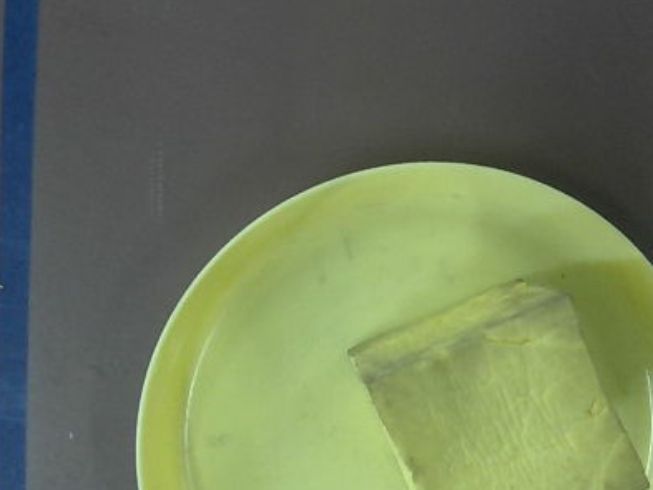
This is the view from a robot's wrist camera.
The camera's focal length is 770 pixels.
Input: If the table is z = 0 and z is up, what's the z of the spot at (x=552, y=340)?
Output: Its height is 5.5 cm.
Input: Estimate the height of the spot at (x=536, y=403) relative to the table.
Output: It's 5.8 cm up.
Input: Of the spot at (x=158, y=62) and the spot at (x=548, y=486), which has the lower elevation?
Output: It's the spot at (x=158, y=62).
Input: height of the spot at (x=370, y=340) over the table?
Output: It's 0.0 cm up.
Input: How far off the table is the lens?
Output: It's 25.4 cm up.
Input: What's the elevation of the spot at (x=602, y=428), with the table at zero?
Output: It's 5.9 cm up.
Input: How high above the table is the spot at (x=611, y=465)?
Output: Its height is 6.0 cm.
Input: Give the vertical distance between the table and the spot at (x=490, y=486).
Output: It's 6.0 cm up.
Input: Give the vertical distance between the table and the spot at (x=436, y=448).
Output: Its height is 5.9 cm.
